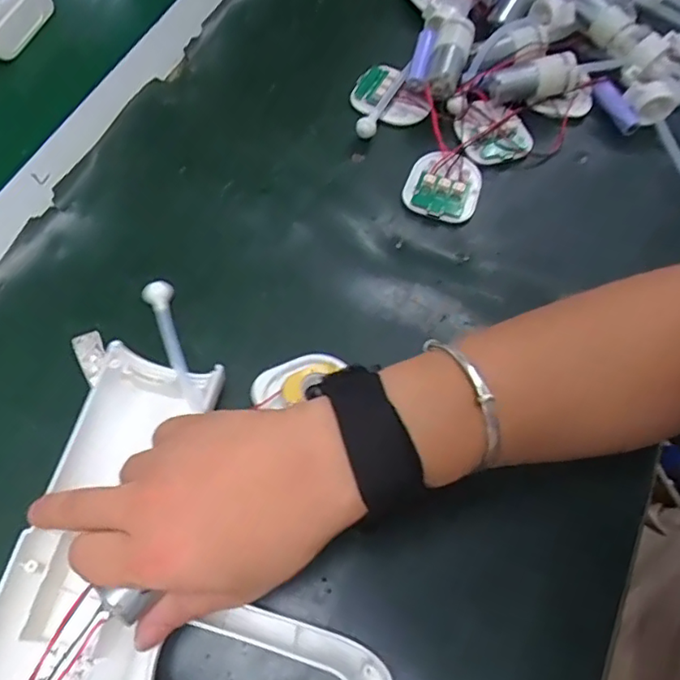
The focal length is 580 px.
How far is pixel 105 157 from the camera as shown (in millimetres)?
390

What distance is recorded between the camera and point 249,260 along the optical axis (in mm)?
367

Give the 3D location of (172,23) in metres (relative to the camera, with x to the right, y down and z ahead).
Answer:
(-0.132, -0.249, 0.456)

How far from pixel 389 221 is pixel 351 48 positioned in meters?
0.15

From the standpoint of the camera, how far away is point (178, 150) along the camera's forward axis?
0.40 m

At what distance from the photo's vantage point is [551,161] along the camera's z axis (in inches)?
16.77

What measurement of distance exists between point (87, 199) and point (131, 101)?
9.0cm

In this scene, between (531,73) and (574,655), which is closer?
(574,655)

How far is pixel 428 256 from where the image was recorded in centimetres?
37.7

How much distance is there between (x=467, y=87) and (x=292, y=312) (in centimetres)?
21.8

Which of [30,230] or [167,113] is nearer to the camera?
[30,230]

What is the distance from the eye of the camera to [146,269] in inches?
14.24

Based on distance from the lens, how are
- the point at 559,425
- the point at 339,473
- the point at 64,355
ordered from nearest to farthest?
the point at 339,473 < the point at 559,425 < the point at 64,355

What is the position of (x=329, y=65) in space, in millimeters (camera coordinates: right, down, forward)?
(-8, -207, 438)

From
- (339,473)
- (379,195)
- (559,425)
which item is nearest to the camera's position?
(339,473)

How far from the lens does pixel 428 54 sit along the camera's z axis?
0.43 metres

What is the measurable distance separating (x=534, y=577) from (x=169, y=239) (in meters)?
0.28

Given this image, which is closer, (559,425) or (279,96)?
(559,425)

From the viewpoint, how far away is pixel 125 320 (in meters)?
0.35

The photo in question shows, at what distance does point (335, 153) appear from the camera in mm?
420

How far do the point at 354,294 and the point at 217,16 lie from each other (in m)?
0.27

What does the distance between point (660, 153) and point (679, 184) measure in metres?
0.03

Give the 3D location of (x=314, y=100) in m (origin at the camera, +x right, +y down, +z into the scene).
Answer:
(-0.019, -0.177, 0.429)
